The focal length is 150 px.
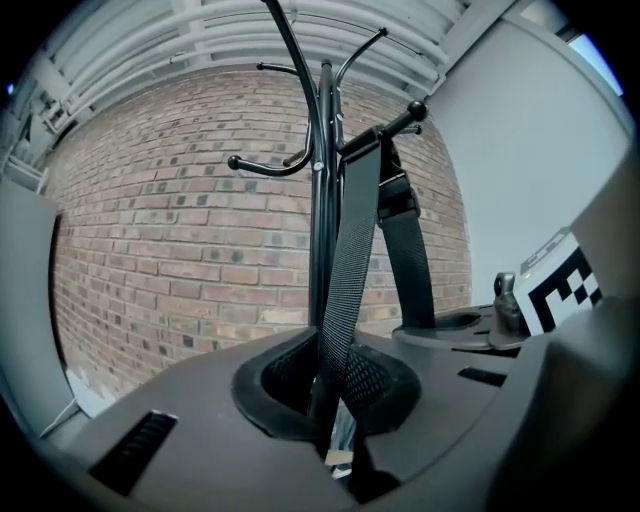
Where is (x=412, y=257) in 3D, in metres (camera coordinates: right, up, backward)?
(0.086, -0.003, -0.126)

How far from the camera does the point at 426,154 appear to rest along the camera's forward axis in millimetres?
670

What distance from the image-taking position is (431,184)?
0.638 meters

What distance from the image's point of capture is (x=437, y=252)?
0.588 meters

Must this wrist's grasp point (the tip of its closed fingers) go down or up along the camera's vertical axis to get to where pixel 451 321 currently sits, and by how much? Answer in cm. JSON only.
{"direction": "down", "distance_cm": 1.9}

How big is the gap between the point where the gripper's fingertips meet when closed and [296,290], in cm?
34.9

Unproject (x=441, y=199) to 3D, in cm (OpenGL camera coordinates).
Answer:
(64.3, 29.0, -64.2)

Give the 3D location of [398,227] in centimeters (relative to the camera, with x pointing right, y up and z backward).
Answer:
(7.6, 2.6, -13.5)

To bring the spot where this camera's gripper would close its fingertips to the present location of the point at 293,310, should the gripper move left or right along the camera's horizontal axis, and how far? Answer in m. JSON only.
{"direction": "left", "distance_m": 0.086}

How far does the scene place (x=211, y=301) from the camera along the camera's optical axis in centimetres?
38.8

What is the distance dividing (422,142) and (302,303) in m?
1.094

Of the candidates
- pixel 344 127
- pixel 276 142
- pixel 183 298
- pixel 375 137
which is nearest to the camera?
pixel 375 137

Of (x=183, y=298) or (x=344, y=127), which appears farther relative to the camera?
(x=344, y=127)

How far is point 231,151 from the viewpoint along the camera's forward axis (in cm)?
44.6

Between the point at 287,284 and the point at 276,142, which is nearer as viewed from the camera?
the point at 287,284

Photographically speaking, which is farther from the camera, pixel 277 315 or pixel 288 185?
pixel 288 185

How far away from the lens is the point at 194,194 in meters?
0.405

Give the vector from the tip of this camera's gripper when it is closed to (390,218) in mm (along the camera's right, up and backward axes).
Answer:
(63, 90, -31)

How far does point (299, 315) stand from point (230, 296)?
21.5 cm

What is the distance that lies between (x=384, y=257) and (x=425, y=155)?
0.702 meters

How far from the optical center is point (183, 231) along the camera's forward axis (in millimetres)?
388

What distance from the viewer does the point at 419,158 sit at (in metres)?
0.646

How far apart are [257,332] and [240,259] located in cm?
22.6

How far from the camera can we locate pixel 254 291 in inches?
16.51

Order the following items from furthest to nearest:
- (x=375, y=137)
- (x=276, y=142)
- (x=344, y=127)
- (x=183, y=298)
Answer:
1. (x=344, y=127)
2. (x=276, y=142)
3. (x=183, y=298)
4. (x=375, y=137)

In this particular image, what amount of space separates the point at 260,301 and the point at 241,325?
0.317 feet

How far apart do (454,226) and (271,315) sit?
37.55 inches
